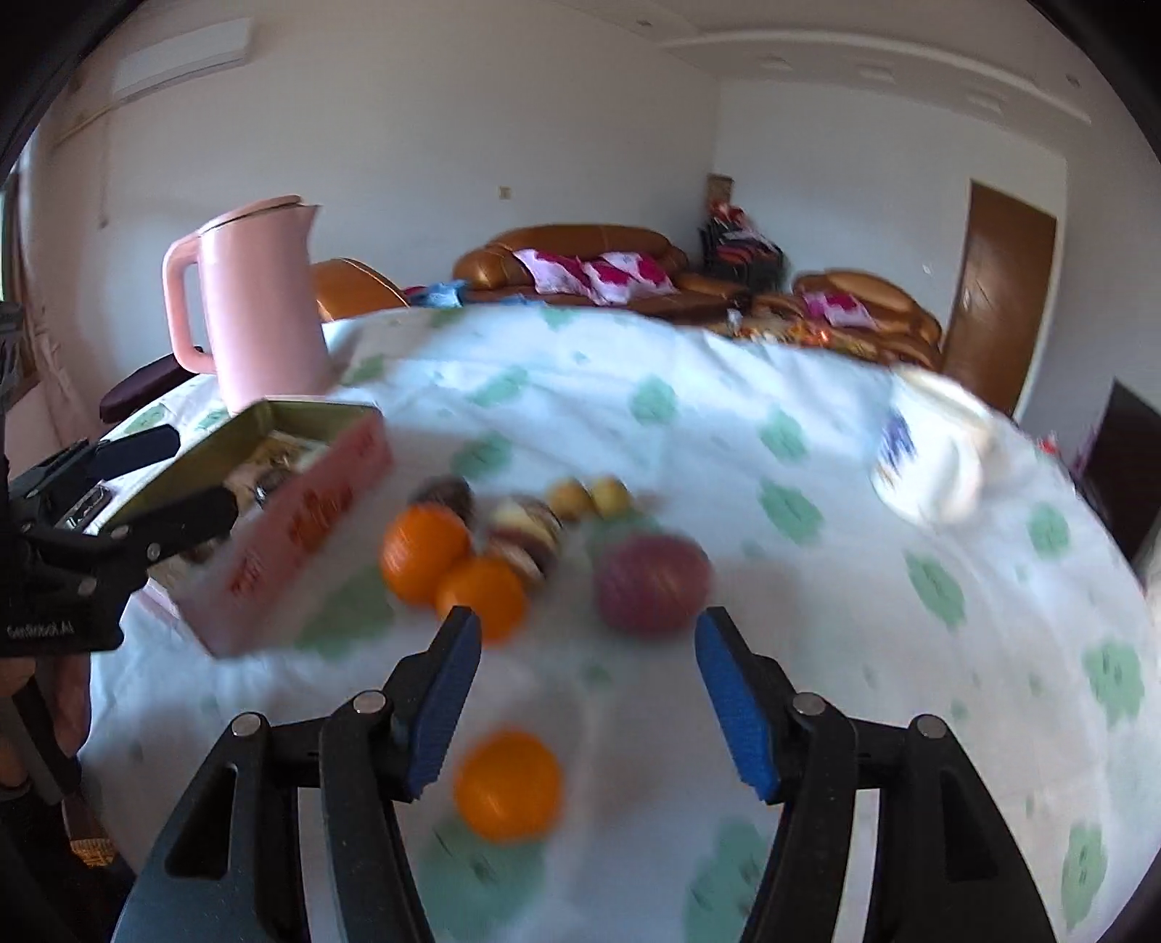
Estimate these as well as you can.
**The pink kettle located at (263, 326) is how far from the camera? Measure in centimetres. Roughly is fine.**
33 centimetres

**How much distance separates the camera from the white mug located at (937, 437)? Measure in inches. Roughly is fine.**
9 inches

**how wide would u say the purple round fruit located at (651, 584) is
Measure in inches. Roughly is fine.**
2 inches

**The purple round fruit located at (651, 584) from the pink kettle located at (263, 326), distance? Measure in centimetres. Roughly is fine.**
43 centimetres

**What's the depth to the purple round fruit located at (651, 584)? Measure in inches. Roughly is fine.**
7 inches

